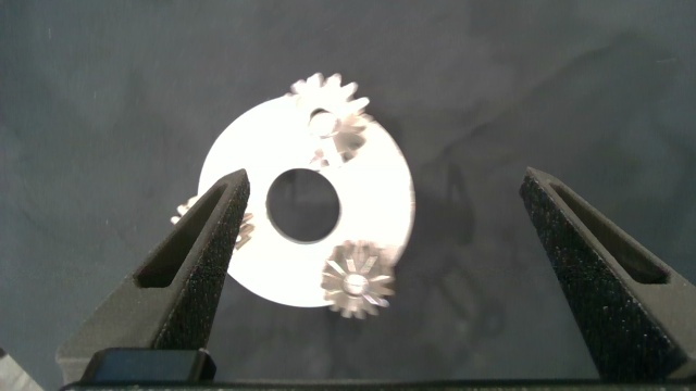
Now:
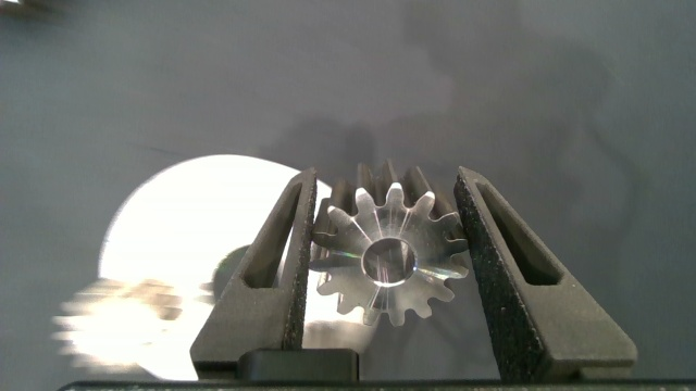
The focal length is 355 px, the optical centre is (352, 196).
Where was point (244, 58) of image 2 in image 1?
[329, 15]
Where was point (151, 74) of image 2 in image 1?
[249, 22]
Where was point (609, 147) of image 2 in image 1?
[651, 130]
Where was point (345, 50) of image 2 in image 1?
[418, 16]
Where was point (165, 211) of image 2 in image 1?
[248, 141]
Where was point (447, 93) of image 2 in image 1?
[504, 65]
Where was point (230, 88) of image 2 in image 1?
[313, 41]
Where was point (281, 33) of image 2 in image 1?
out of view
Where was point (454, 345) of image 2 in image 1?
[478, 292]
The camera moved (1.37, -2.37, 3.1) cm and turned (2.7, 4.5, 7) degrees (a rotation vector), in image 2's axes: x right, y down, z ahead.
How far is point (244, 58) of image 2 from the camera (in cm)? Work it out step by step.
In image 1: (329, 15)
Lens distortion: small
Without the rotation = (329, 15) rotated by (-2.7, -4.5, -7) degrees = (281, 40)
Disparity in x = 281 - 244 = 37 px
Pixels from centre = 281 - 352 = -71 px
Depth = (focal length * move right - pixels from centre * move ahead) / disparity = (355 * 1.37 - (-71) * 3.1) / 37 = (486.35 - (-220.1)) / 37 = 706.45 / 37 = 19.1 cm
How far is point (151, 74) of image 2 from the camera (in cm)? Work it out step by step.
In image 1: (249, 22)
Lens distortion: small
Without the rotation = (249, 22) rotated by (-2.7, -4.5, -7) degrees = (201, 53)
Disparity in x = 201 - 151 = 50 px
Pixels from centre = 201 - 352 = -151 px
Depth = (focal length * move right - pixels from centre * move ahead) / disparity = (355 * 1.37 - (-151) * 3.1) / 50 = (486.35 - (-468.1)) / 50 = 954.45 / 50 = 19.1 cm
